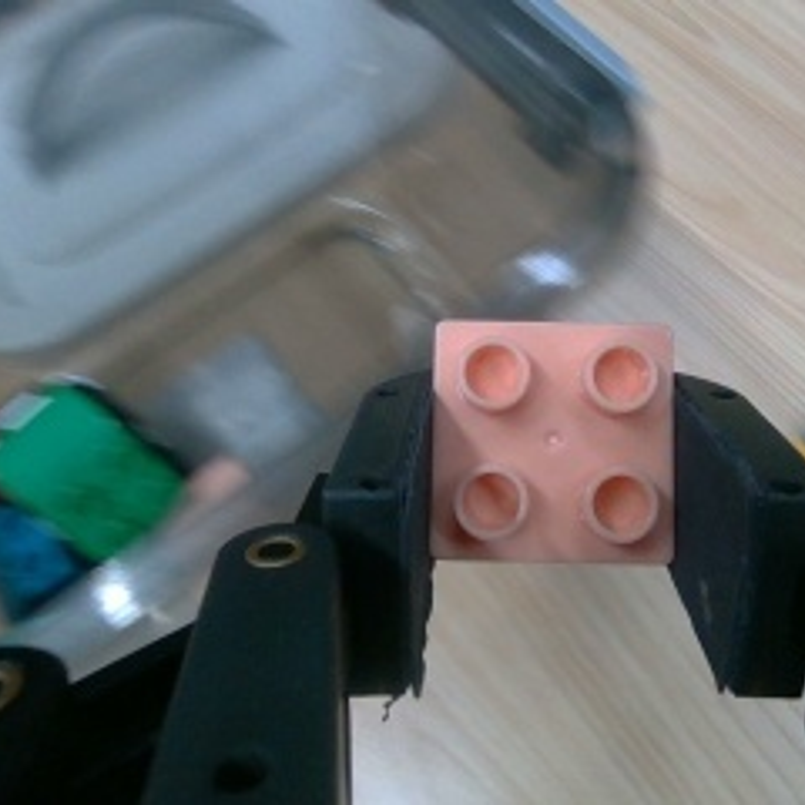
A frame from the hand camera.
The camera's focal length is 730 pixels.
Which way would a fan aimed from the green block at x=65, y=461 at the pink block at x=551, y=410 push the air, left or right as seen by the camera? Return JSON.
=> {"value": "right"}
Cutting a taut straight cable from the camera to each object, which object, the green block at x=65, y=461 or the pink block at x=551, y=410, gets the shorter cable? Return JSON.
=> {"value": "the pink block"}
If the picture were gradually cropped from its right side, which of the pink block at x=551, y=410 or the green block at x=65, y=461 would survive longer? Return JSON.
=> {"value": "the green block"}
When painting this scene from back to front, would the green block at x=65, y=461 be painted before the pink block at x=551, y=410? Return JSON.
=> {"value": "yes"}
